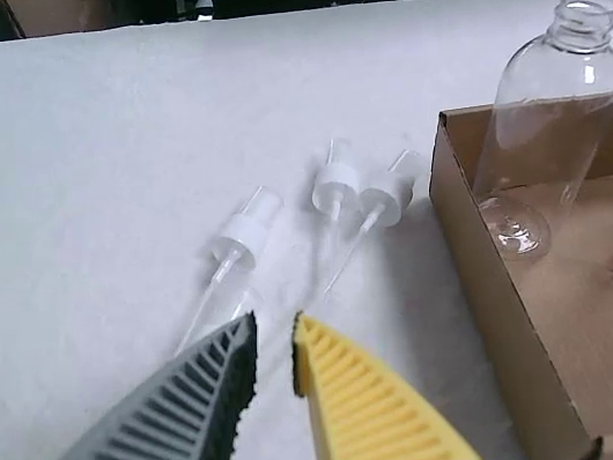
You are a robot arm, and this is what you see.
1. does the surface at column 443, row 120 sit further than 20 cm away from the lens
Yes.
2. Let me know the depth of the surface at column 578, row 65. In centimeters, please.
I'd estimate 18.3 cm.
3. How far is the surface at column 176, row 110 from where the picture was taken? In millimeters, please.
350 mm, roughly.
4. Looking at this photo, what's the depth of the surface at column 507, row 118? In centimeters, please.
Roughly 20.4 cm from the viewpoint.
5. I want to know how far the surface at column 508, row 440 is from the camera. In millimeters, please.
Approximately 191 mm.
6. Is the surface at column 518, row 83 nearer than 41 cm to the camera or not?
Yes.
